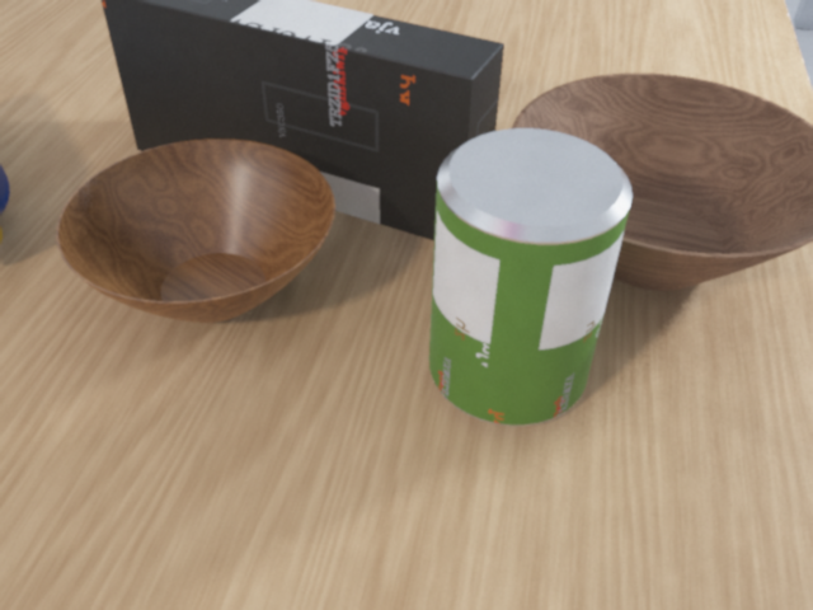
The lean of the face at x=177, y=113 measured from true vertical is 0 degrees.
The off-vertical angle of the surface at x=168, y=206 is 40 degrees.
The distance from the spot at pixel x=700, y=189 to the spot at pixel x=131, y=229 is 12.3 in.
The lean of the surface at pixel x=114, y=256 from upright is 40 degrees.
